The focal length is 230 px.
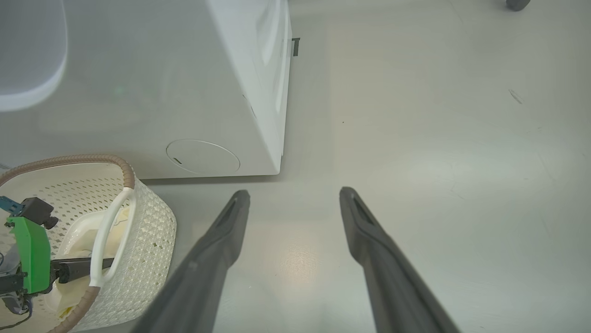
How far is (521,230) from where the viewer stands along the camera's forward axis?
32.0cm

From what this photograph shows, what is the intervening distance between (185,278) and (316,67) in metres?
0.57

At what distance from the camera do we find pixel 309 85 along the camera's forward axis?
0.53 metres

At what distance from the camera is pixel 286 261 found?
34.3 centimetres

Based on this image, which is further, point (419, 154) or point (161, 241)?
point (419, 154)

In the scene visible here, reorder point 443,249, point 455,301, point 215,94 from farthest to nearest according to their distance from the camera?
1. point 443,249
2. point 455,301
3. point 215,94

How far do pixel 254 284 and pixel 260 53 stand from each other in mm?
321

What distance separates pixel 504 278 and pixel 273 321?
0.32 metres

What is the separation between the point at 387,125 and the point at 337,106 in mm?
110

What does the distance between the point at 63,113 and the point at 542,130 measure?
0.75m

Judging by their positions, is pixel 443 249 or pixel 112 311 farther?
pixel 443 249

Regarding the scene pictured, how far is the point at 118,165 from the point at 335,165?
0.34m

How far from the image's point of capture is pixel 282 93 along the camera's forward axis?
43.7 centimetres

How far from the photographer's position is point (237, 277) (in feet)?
1.12

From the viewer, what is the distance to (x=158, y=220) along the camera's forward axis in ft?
1.06

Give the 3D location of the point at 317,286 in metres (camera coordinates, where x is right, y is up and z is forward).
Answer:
(0.033, -0.175, 0.320)

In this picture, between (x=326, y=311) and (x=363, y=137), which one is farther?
(x=363, y=137)

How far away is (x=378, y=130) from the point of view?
0.44 meters

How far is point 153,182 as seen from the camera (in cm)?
44.7

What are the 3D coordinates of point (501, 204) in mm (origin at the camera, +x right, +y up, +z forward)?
(325, -64, 344)

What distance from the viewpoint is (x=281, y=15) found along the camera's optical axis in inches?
18.28

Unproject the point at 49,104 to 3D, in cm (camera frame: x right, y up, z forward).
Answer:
(-28.6, 6.9, 25.1)

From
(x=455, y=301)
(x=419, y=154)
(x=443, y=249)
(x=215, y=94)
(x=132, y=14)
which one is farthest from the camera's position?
(x=419, y=154)
